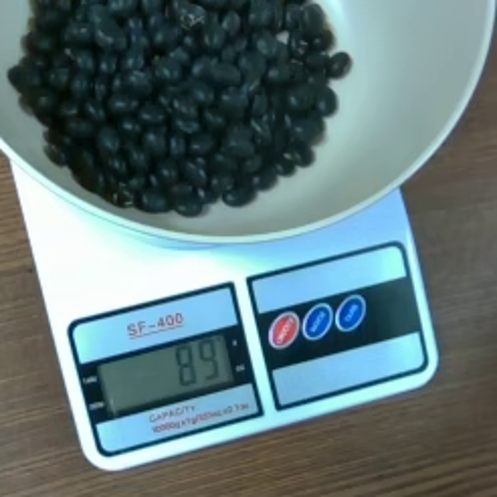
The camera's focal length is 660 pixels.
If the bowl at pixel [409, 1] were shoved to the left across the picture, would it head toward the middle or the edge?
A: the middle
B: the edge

A: the middle

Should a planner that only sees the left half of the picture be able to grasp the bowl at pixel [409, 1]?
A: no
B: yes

A: no

